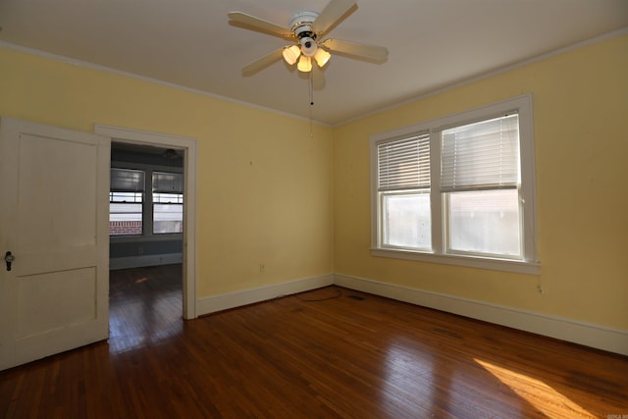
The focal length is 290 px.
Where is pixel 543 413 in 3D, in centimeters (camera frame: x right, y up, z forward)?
(147, -131, 183)

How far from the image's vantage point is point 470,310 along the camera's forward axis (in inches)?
136

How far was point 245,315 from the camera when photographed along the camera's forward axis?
3.68 m

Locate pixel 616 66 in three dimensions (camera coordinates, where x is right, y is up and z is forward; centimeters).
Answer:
(271, 128, 256)

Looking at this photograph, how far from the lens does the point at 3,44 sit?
2584 mm

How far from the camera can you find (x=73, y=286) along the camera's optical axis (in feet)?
9.15

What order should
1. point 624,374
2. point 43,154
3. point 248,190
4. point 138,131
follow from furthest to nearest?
1. point 248,190
2. point 138,131
3. point 43,154
4. point 624,374

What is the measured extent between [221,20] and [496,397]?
11.6ft

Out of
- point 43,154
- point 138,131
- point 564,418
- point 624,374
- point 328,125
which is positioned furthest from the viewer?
point 328,125

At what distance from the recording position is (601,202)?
263 centimetres

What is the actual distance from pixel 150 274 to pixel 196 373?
4.72 meters

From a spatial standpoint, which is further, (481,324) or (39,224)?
(481,324)

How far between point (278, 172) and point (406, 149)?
1963mm

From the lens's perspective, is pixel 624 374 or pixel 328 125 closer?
pixel 624 374

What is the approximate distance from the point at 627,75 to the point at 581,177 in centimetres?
92

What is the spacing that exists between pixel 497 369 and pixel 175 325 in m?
3.31

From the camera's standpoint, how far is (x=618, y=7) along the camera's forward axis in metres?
2.25

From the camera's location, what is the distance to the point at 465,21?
7.80 feet

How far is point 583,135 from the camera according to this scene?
2.73 meters

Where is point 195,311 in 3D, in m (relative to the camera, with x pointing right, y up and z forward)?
(-1.48, -1.28, 3.59)

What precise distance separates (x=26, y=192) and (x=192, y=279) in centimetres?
179

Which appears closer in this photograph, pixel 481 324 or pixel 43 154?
pixel 43 154

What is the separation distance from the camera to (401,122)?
419 cm
